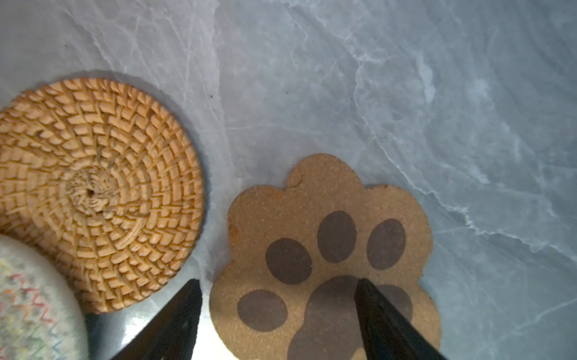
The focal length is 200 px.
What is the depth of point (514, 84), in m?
0.112
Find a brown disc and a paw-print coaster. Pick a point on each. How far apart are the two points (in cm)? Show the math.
Brown disc: pixel (103, 184), depth: about 9.7 cm
Paw-print coaster: pixel (327, 233), depth: about 10.2 cm
Offset across the image: about 11.1 cm
Depth offset = 10.2 - 9.7 = 0.5 cm
Total distance = sqrt(offset across the image^2 + depth offset^2) = sqrt(11.1^2 + 0.5^2) = 11.1 cm
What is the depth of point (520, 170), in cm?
11.2
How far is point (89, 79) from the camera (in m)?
0.097
